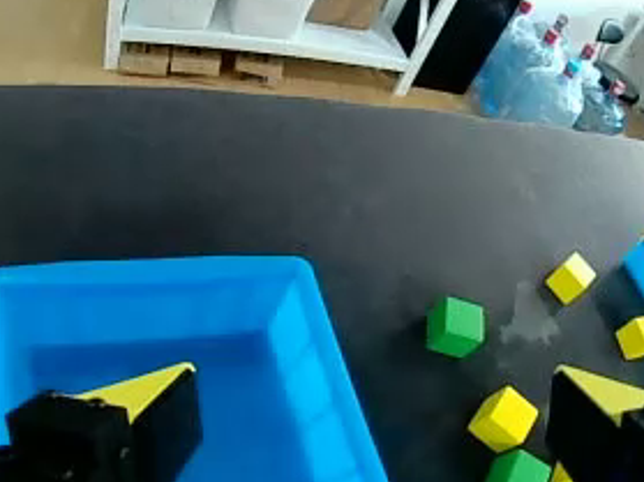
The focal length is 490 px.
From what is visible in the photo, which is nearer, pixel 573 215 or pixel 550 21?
pixel 573 215

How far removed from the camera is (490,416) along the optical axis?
0.932 ft

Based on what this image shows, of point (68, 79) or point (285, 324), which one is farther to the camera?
point (68, 79)

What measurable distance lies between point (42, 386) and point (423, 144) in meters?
0.400

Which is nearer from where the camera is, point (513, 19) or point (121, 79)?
point (121, 79)

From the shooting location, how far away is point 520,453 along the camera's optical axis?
0.271 metres

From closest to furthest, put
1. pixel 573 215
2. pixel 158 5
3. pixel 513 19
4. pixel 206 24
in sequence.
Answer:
1. pixel 573 215
2. pixel 158 5
3. pixel 206 24
4. pixel 513 19

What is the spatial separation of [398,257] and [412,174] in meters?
0.101

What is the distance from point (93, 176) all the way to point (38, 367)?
0.496 feet

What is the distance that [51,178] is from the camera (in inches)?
12.42

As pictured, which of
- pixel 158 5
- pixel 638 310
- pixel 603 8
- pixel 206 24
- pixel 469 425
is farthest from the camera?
pixel 603 8

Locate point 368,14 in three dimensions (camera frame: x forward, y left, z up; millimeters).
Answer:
(1674, -161, 844)

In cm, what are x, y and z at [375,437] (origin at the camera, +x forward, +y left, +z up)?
(28.3, -3.0, -12.2)

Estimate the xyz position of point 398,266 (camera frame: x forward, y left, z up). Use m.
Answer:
(0.373, -0.058, -0.020)

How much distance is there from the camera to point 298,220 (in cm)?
36.8

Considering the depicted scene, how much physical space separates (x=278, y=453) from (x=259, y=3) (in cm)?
143.7

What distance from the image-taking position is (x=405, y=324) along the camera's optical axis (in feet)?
1.119

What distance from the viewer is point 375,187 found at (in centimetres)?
41.6

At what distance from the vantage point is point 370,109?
483mm

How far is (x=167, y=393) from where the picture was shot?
0.096 meters

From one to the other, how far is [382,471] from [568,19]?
109.10 inches

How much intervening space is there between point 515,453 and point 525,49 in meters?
1.835

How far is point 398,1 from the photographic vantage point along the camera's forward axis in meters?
1.852
